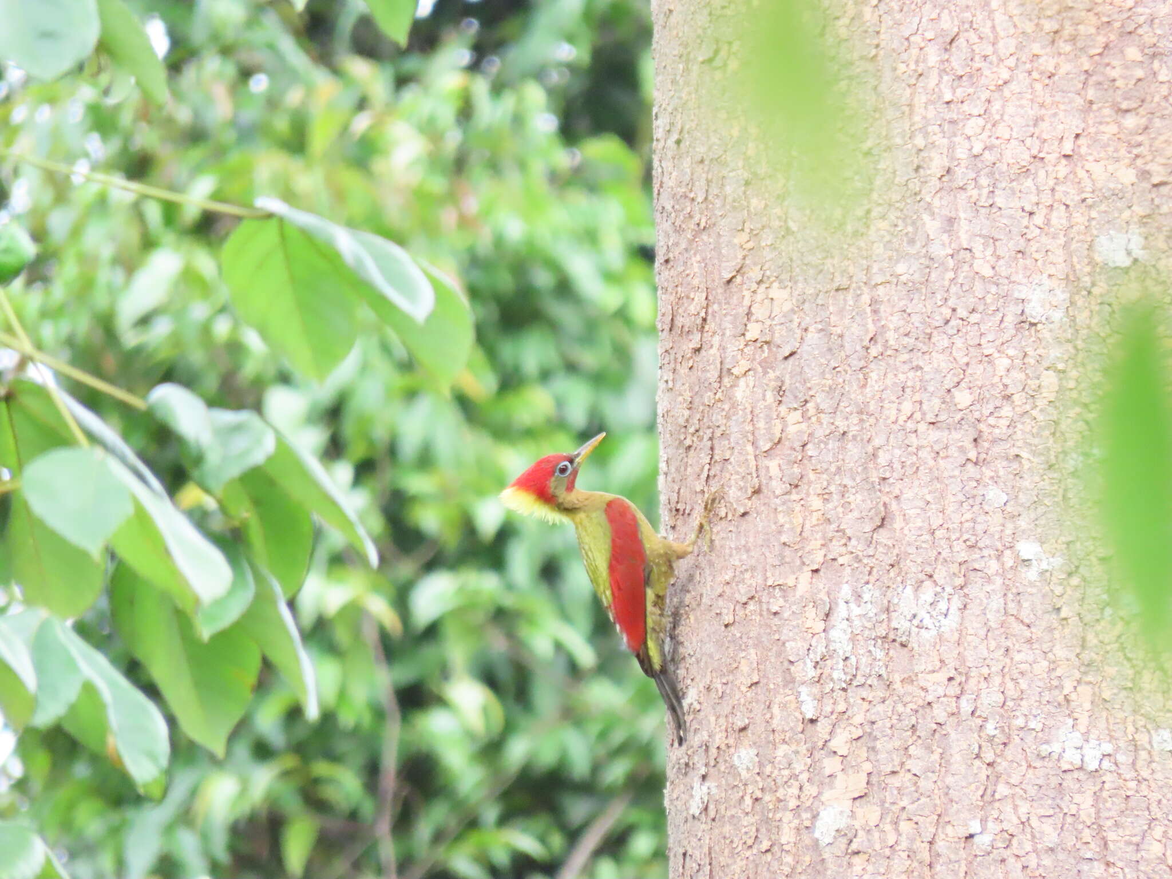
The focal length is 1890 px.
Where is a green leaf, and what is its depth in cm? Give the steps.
Location: (185, 661)
Endpoints: (115, 572), (237, 722)
Size in the image = sqrt((237 - 115)^2 + (722 - 572)^2) = 193 px
Actual size ≈ 10.6 cm
Depth = focal length * actual size / size in the image = 1890 * 10.6 / 193 = 103.8 cm
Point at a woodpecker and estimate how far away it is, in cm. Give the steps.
Location: (613, 558)
Endpoints: (550, 455), (686, 731)
Size in the image = sqrt((686 - 550)^2 + (731 - 455)^2) = 308 px
Actual size ≈ 22.8 cm
Depth = focal length * actual size / size in the image = 1890 * 22.8 / 308 = 139.9 cm
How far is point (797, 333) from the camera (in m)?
1.010
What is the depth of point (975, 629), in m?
0.930
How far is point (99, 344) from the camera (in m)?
1.939
